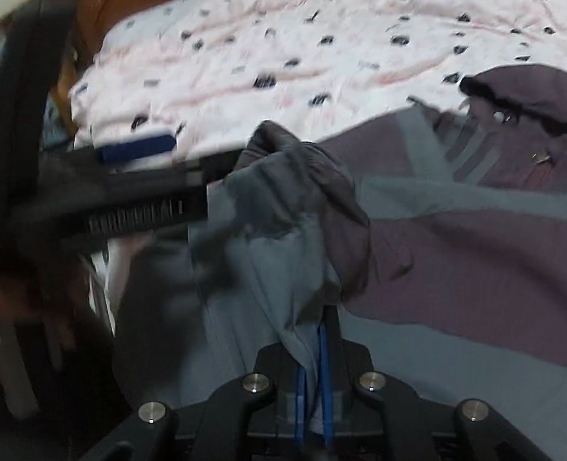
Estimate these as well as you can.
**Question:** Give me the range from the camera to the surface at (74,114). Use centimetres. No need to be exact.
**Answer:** 57

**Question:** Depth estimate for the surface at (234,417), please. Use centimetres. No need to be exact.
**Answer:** 7

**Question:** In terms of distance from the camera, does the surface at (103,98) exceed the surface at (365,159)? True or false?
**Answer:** True.

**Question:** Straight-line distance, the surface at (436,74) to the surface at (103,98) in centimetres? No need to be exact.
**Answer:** 55

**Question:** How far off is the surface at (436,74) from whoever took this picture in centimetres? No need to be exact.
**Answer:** 38

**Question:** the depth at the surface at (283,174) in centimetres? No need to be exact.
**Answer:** 14

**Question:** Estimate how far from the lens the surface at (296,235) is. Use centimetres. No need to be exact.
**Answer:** 13

